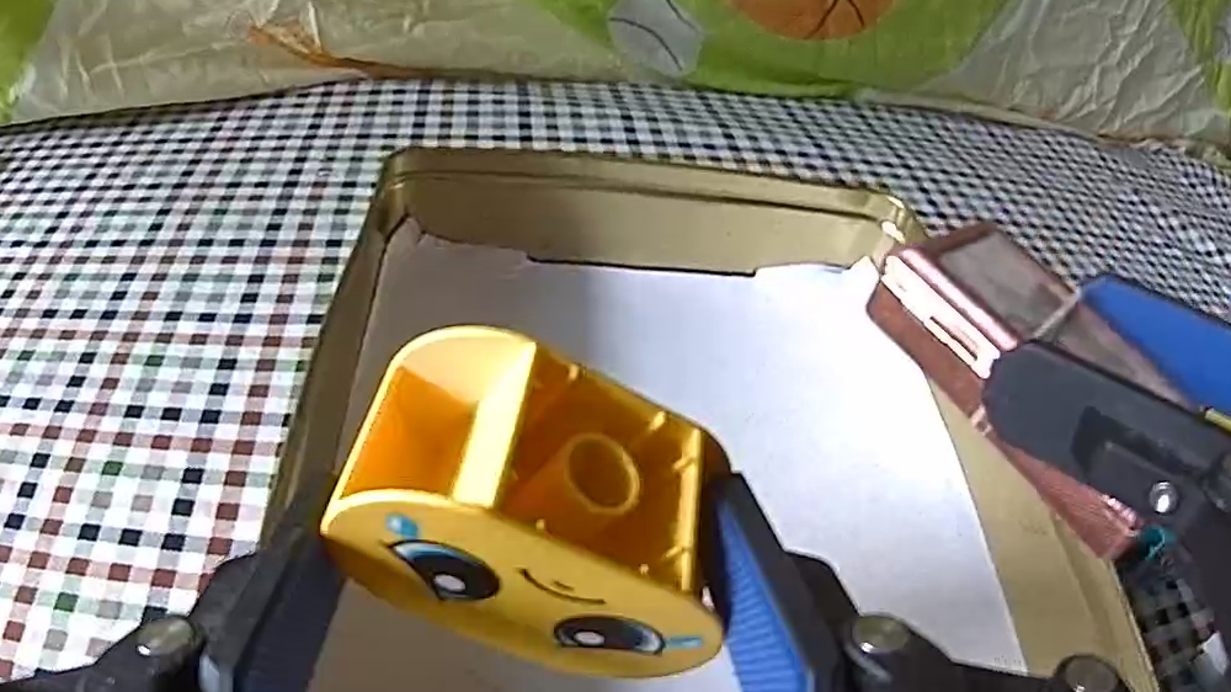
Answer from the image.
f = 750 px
direction to move the yellow toy block at (x=513, y=498) to reach the checked cloth at (x=35, y=447), left or right: left
the yellow toy block at (x=513, y=498) is the destination; in depth from the camera, the checked cloth at (x=35, y=447) goes closer
